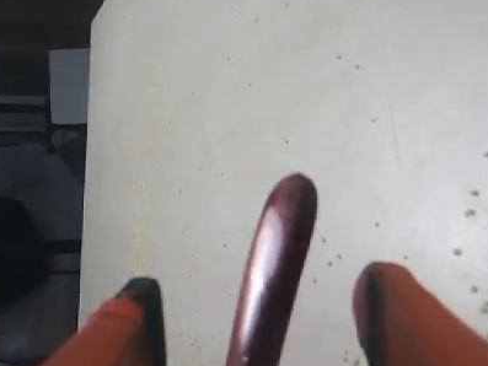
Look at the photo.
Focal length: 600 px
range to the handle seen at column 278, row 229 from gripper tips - 0.020 meters.
